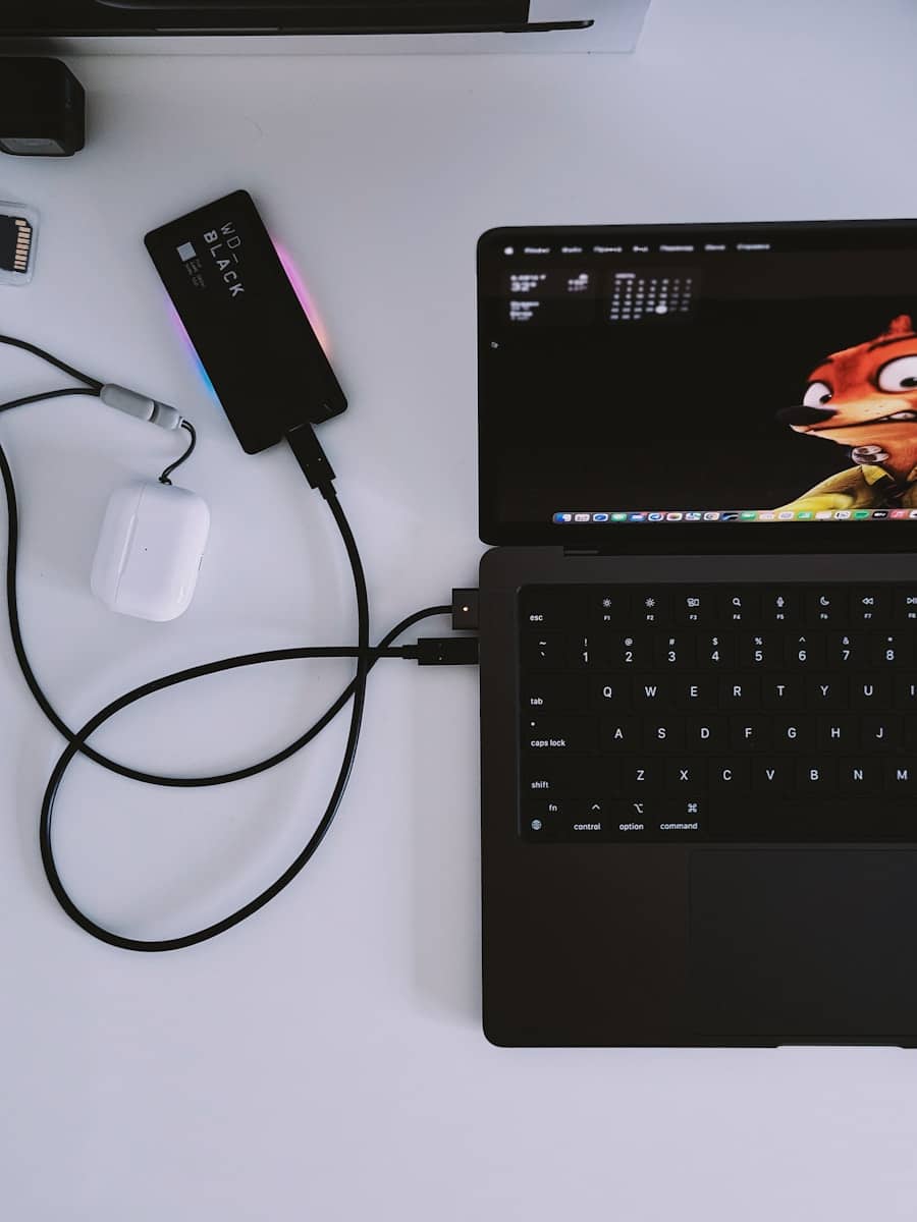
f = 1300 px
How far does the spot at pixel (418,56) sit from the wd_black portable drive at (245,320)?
142 mm
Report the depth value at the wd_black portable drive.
582 mm
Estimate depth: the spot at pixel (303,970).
570 mm
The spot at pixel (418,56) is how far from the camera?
585 mm
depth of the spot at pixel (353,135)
586 mm
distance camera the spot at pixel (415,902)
573 mm
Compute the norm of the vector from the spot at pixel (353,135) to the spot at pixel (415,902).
344 mm
